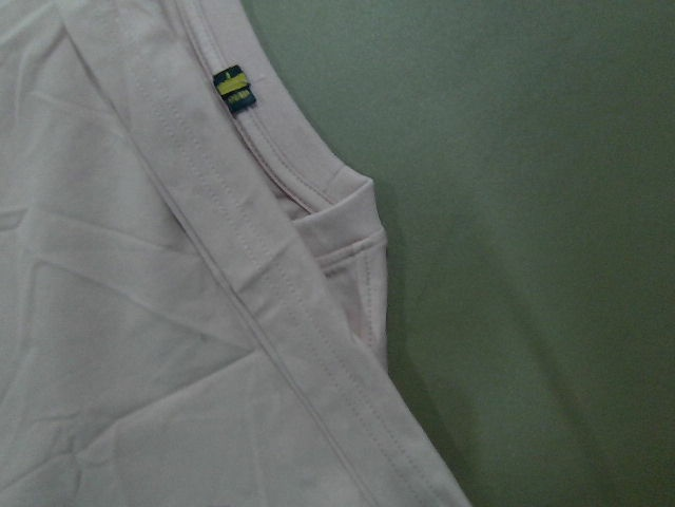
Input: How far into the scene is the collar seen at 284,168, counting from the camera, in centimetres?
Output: 18.7
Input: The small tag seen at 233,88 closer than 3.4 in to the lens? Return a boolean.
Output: False
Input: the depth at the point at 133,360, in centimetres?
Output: 18.7
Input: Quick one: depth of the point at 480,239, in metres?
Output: 0.184
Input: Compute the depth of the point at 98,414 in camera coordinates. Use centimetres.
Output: 18.7
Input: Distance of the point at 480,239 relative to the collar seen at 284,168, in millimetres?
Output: 79
